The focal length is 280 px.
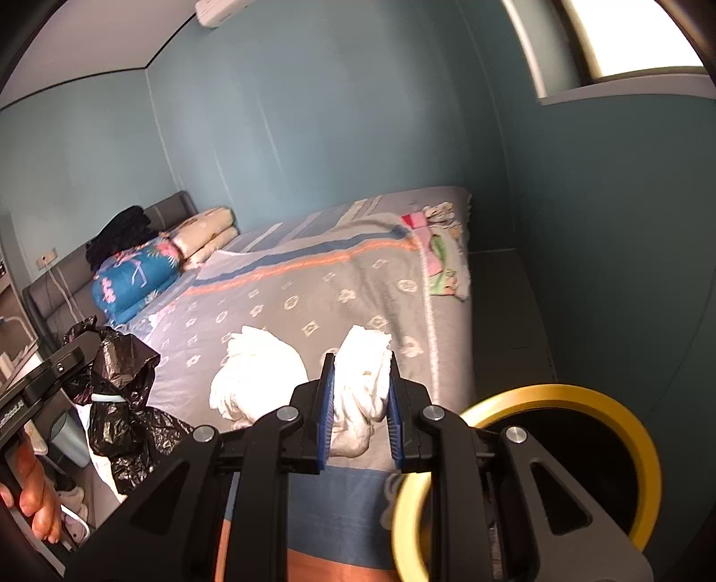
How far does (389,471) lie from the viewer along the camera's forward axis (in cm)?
27.9

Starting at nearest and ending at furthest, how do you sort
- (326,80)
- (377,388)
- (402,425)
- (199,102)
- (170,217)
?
(402,425), (377,388), (326,80), (199,102), (170,217)

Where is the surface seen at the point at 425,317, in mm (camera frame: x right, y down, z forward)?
(125, 51, 516)

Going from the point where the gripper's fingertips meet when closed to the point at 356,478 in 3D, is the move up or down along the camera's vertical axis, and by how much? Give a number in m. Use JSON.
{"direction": "down", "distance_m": 0.193}

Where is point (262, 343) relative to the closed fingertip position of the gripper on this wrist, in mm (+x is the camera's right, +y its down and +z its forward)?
(-52, -9, 6)

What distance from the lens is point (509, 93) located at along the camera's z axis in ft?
2.638

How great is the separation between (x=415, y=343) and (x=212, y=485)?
0.426 meters

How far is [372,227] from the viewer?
932 mm

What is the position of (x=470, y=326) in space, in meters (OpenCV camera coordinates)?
(0.242, 0.079, 0.564)

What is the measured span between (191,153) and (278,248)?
1808 mm

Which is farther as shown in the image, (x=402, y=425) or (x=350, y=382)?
(x=350, y=382)

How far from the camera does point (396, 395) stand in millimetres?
91

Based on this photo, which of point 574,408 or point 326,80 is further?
point 326,80

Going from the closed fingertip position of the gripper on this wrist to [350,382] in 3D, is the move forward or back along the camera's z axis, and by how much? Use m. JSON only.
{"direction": "back", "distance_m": 0.019}

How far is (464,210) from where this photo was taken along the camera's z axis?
1.241 meters

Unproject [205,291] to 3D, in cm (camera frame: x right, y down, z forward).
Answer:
(-64.7, 0.4, 102.6)

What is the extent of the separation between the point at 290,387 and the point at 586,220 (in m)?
0.692

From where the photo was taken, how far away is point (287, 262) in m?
0.968

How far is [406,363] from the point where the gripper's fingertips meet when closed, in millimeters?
310

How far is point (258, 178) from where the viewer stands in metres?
1.873

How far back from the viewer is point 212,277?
3.662 feet

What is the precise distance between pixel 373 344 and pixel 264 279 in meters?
0.873

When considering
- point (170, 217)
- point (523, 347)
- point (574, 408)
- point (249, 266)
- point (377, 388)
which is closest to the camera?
point (377, 388)

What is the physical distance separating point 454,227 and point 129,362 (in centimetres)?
94.1

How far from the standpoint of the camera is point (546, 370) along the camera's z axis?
0.789m

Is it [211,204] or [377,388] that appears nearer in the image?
[377,388]

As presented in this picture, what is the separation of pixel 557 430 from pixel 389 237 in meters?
0.706
